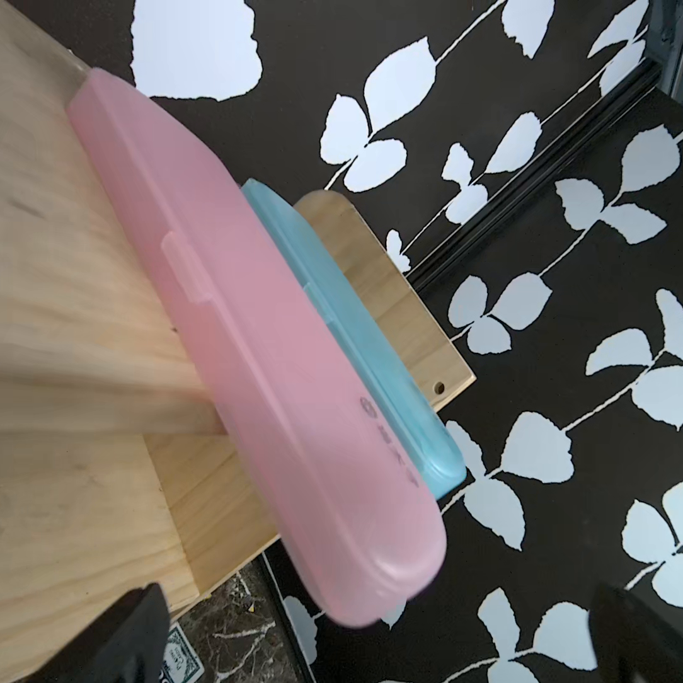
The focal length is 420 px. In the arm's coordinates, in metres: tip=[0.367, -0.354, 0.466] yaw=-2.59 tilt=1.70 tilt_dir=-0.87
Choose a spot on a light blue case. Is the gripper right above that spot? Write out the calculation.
Light blue case: pixel (431, 450)
Where the gripper would land: (340, 642)
Gap right in the image: about 0.029 m
Gap up in the image: about 0.115 m
Image right, in the arm's axes = (cos(yaw), sin(yaw)) = (cos(-2.59), sin(-2.59)) = (-0.852, -0.524)
Image up, in the arm's axes = (-sin(yaw), cos(yaw)) = (0.524, -0.852)
Move = gap right * image right + gap up * image up = 0.029 * (-0.852, -0.524) + 0.115 * (0.524, -0.852) = (0.036, -0.113) m
Goal = tip + move = (0.367, -0.354) + (0.036, -0.113) = (0.403, -0.467) m
Length of the move = sqrt(0.036^2 + (-0.113)^2) = 0.119 m
Lined up (within 0.02 m)? 0.119 >= 0.02, so no
